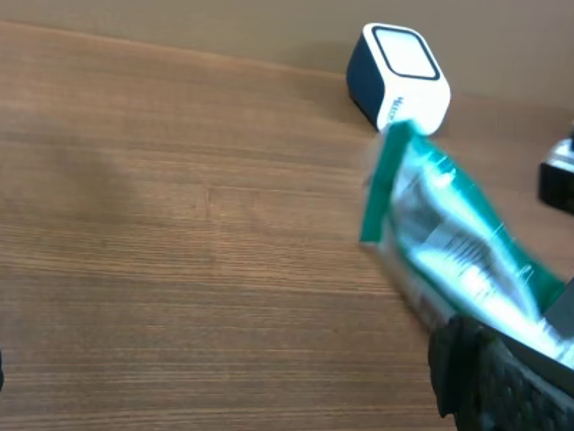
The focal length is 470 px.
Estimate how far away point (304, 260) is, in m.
0.346
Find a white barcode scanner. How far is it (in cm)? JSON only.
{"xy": [394, 76], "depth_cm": 50.9}
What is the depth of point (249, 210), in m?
0.379
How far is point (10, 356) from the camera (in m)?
0.245
